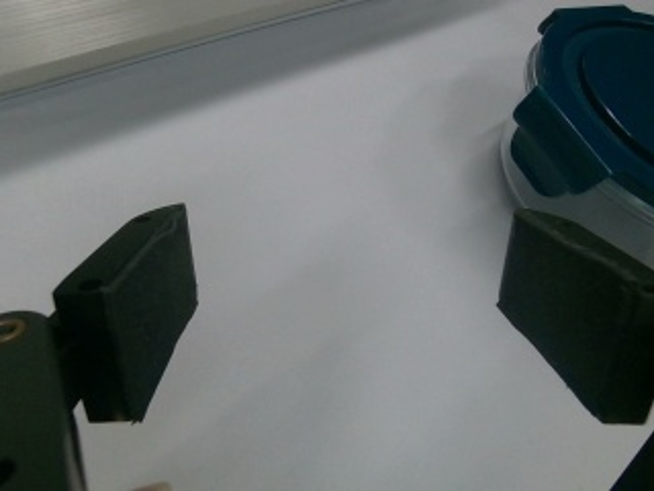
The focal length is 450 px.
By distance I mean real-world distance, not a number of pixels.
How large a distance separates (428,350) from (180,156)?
5.79 inches

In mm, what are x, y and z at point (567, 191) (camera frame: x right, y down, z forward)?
(98, -22, 183)

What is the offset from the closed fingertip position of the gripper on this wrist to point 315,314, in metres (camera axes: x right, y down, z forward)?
(-0.013, 0.027, 0.076)

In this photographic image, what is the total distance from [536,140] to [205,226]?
5.85 inches

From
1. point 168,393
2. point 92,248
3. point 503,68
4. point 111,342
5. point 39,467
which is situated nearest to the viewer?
point 39,467

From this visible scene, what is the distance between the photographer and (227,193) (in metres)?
0.21

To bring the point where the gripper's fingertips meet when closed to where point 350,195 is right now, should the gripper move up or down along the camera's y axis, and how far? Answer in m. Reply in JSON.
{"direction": "up", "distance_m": 0.027}

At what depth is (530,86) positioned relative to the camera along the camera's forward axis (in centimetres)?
19.8

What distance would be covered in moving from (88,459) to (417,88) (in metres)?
0.26

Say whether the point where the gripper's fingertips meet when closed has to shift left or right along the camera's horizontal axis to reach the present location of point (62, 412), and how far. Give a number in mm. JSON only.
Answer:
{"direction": "left", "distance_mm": 41}

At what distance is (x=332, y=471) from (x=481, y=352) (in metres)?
0.08

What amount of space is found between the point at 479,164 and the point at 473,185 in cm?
1.8

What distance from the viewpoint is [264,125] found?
0.24m

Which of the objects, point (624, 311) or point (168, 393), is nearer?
point (624, 311)

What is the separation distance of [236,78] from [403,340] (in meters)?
0.17

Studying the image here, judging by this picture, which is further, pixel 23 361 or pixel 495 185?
pixel 495 185

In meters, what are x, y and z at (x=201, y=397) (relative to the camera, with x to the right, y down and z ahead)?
(-0.046, 0.056, 0.161)

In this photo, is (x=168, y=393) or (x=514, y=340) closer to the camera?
(x=168, y=393)

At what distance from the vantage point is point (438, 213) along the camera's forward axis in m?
0.23

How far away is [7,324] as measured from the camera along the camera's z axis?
0.231ft

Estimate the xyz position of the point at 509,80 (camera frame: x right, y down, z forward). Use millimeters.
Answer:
(126, -114, 307)

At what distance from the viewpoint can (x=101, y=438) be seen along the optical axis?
147mm

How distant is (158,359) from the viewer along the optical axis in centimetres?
8.8

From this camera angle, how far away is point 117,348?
74 mm

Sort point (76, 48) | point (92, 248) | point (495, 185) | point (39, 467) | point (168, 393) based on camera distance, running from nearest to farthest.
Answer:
point (39, 467), point (168, 393), point (92, 248), point (76, 48), point (495, 185)

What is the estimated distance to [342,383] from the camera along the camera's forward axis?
0.17 m

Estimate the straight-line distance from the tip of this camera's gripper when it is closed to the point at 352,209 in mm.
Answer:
111
